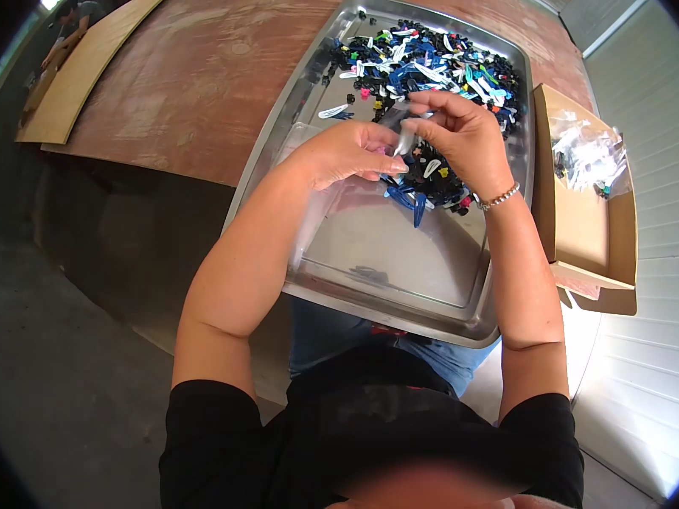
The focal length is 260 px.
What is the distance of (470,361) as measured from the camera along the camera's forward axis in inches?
17.76

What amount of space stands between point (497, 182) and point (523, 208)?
0.136 ft

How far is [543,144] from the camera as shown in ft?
0.918

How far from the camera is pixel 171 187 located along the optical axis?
3.574 ft

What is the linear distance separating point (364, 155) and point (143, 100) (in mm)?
555

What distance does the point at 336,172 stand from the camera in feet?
0.858

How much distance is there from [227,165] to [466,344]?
424 millimetres

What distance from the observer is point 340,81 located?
36.5 centimetres

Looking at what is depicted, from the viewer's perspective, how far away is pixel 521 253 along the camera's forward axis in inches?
8.54

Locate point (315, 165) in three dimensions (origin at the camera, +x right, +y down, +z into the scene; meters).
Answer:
(-0.024, -0.089, 0.251)

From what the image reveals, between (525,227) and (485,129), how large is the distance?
4.02 inches

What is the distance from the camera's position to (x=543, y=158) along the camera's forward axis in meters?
0.285

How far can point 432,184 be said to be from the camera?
33.2 cm

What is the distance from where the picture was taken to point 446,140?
211mm

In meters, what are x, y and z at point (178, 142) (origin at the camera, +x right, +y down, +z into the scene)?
(-0.292, -0.199, 0.372)

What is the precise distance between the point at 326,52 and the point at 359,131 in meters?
0.245

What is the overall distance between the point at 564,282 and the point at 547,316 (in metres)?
0.192

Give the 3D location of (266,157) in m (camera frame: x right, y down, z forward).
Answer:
(-0.101, -0.134, 0.335)
